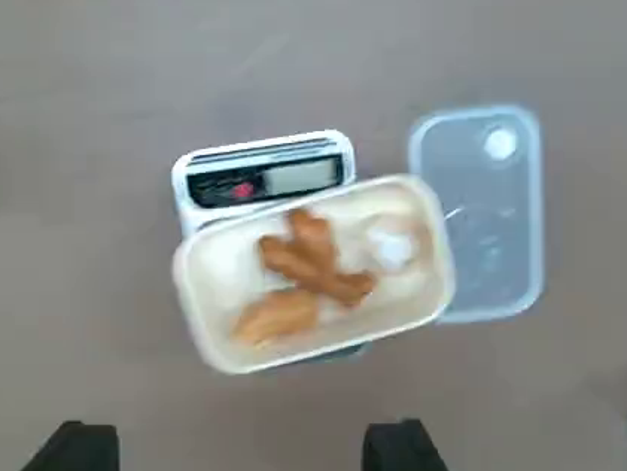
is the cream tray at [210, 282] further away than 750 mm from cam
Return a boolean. False
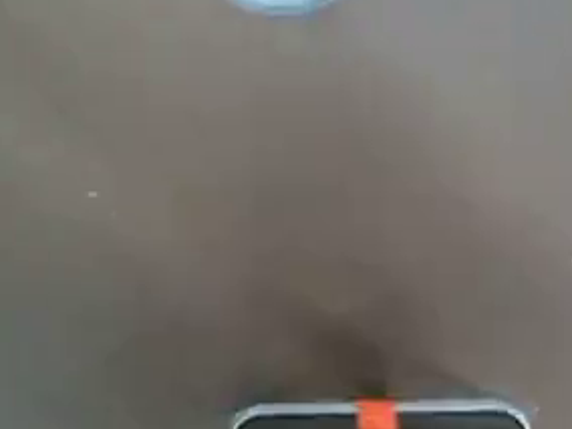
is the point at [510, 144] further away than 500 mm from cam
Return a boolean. False
